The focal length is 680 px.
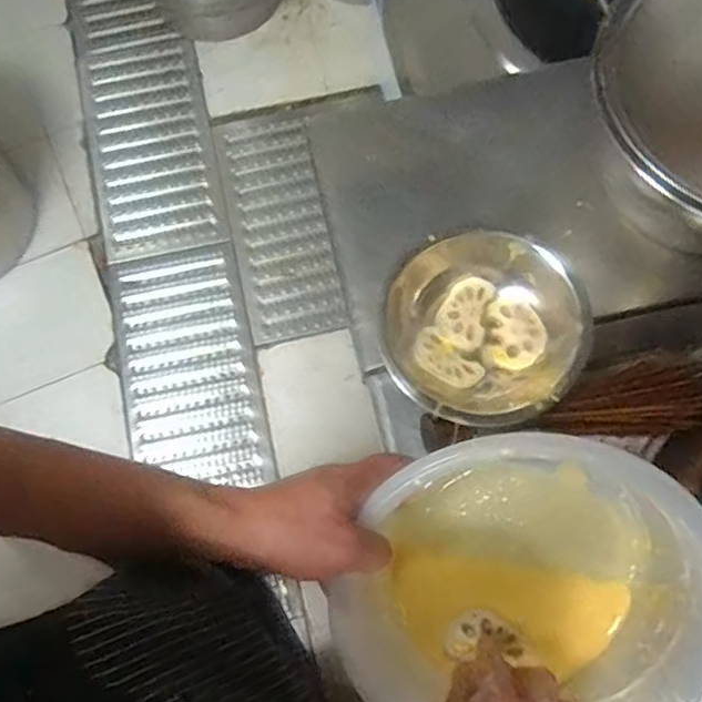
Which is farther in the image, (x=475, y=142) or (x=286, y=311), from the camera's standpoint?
(x=286, y=311)

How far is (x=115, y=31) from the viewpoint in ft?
5.031

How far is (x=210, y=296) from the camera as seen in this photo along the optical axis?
4.825 feet

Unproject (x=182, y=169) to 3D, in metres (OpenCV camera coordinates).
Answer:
(-0.384, -0.413, 1.536)

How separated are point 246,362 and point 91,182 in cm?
53.5

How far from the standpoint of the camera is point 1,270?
142.6cm

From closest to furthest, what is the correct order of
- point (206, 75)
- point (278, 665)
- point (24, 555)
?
point (24, 555)
point (278, 665)
point (206, 75)

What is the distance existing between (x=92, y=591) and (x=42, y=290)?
3.939 feet

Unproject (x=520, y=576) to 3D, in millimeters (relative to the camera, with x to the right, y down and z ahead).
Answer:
(137, 182, 548)

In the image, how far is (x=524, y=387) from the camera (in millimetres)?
631

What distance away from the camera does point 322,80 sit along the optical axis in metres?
1.581

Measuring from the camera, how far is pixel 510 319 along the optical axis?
2.203 ft

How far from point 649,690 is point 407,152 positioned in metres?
0.557

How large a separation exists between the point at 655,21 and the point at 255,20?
1186mm

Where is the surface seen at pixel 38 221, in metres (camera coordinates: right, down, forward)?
(-0.673, -0.279, 1.437)

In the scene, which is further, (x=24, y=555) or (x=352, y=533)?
(x=352, y=533)

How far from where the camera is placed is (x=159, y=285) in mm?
1468

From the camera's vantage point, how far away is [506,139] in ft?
2.404

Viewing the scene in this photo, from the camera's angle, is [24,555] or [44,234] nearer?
[24,555]

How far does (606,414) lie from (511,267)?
165 mm

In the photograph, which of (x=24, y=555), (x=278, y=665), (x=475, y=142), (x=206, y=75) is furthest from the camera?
(x=206, y=75)

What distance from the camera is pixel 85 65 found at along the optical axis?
1.511 meters

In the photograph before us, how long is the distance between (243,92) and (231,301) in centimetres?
49.3
